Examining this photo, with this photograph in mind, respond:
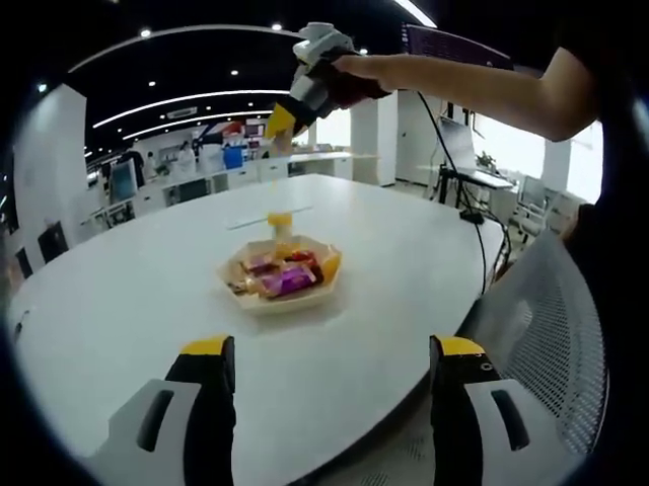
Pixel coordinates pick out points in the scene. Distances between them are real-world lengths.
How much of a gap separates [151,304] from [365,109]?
4530mm

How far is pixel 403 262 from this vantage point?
1.290ft

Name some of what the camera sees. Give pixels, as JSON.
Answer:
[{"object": "white table", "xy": [122, 303]}, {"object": "grey mesh chair", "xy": [537, 324]}]

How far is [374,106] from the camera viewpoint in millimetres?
3474

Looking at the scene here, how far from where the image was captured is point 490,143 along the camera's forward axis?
279.9 cm

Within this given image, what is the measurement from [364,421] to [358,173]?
4.254 meters

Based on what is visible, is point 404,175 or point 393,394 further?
point 404,175

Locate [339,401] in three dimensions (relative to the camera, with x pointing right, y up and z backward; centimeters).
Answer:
(0.7, -15.0, -16.7)

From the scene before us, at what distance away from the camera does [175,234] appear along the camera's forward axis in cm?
53.5

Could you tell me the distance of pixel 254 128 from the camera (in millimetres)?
4357

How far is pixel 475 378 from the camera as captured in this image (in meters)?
0.060

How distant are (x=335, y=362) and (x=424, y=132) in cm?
488.7

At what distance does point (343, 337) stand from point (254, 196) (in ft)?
2.553

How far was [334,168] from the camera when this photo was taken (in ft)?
10.000

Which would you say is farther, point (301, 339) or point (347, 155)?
point (347, 155)

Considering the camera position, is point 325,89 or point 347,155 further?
point 347,155

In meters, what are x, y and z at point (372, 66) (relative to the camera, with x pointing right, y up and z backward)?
(0.050, 0.220, -0.191)

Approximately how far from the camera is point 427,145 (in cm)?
390.6
